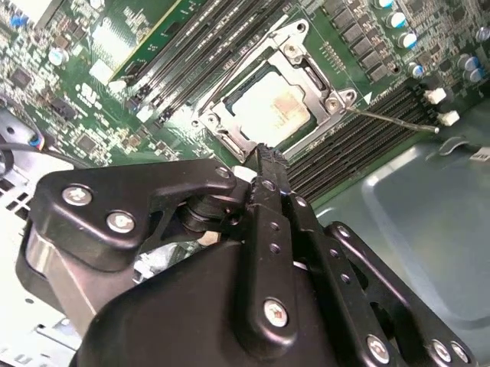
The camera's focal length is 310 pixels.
**Question:** Is the width of the pale beige-silver square cpu under 1 inch? Return JSON.
**Answer:** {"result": false}

**Question:** Considering the location of the pale beige-silver square cpu near (269, 108), what displacement along the camera's left/right, up/down and forward/back would the thin metal cpu cover near (230, 131) need to reach it? In inches, please. Positive means right and up and forward. Return JSON.
**Answer:** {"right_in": 1.0, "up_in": 0.6, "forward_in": -0.4}

